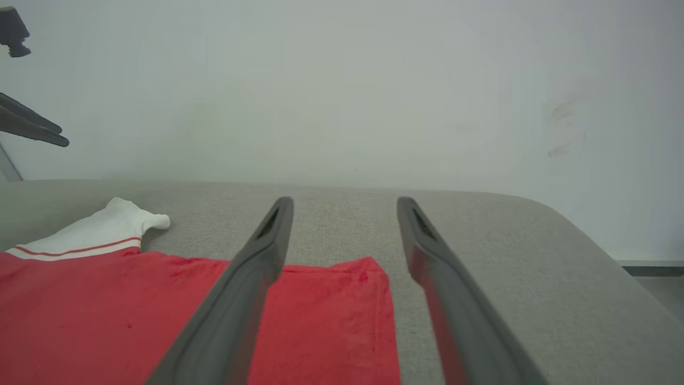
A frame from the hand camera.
Kindly provide the distance between the pale wall at (374,96) and the red hem at (332,321).
Answer: 0.437 metres
what depth is the pale wall at (374,96) at
Answer: 0.532 metres
Can you tell me which is farther away, the spot at (215,53) or the red hem at (332,321)?
Answer: the spot at (215,53)
Quick one: the spot at (117,151) or the spot at (130,276), which is farther out from the camera?
Answer: the spot at (117,151)
